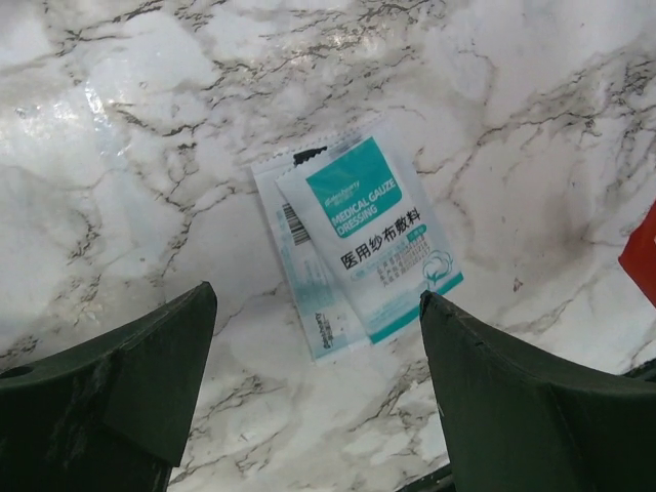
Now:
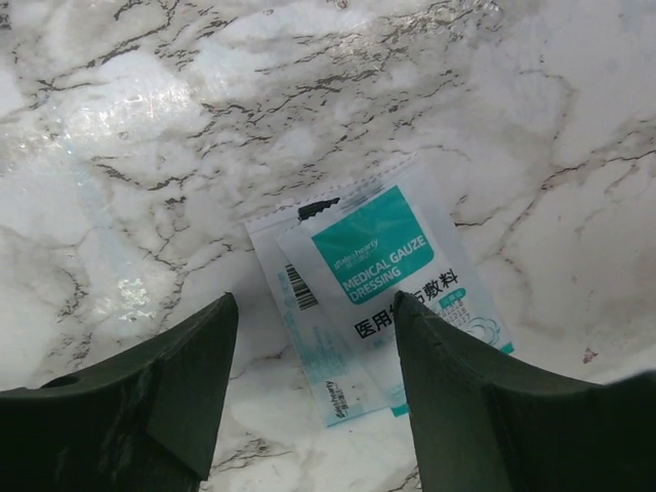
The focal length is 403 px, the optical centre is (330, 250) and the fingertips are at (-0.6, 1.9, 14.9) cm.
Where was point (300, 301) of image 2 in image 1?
[295, 237]
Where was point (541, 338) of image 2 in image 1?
[482, 270]
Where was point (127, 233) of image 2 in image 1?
[141, 175]
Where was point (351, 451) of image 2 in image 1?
[335, 382]
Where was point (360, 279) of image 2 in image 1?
[345, 215]
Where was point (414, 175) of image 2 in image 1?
[385, 129]
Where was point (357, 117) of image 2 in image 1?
[339, 80]
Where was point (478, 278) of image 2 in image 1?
[434, 217]
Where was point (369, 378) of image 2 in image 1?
[351, 309]
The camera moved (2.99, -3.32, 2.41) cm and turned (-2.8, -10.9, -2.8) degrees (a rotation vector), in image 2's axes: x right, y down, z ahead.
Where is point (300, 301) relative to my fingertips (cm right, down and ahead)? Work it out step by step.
Same point in image 1: (295, 237)
Lens distortion: small
Corrected for the turn = (295, 237) rotated by (2.8, 10.9, 2.8) degrees = (373, 217)
Shift in y = 217 − 301 = -84 px
Pixels from centre = 217 − 250 = -33 px
Depth = (focal length × move down − pixels from centre × move ahead) / shift = (403 × (-3.32) − (-33) × 2.41) / (-84) = (-1337.96 − (-79.53)) / (-84) = -1258.43 / (-84) = 15.0 cm
Right of the camera = (x − centre x) × depth / focal length = (300 − 330) × 15.0 / 403 = -1.1 cm
Down from the camera = (y − centre y) × depth / focal length = (301 − 250) × 15.0 / 403 = 1.9 cm
Offset = (right, down, depth) − fingertips = (-1.1, 1.9, 15.0) − (-0.6, 1.9, 14.9) = (-0.5, 0.0, 0.1) cm
Between the fingers? yes
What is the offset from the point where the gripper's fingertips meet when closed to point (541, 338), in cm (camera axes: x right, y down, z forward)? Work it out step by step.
Same point in image 1: (482, 270)
Lens distortion: small
Corrected for the turn = (482, 270) rotated by (2.8, 10.9, 2.8) degrees = (576, 261)
Shift in y = 261 − 338 = -77 px
Pixels from centre = 261 − 250 = 11 px
Depth = (focal length × move down − pixels from centre × move ahead) / shift = (403 × (-3.32) − 11 × 2.41) / (-77) = (-1337.96 − 26.51) / (-77) = -1364.47 / (-77) = 17.7 cm
Right of the camera = (x − centre x) × depth / focal length = (541 − 330) × 17.7 / 403 = 9.3 cm
Down from the camera = (y − centre y) × depth / focal length = (338 − 250) × 17.7 / 403 = 3.9 cm
Offset = (right, down, depth) − fingertips = (9.3, 3.9, 17.7) − (-0.6, 1.9, 14.9) = (9.9, 2.0, 2.8) cm
Between the fingers? no
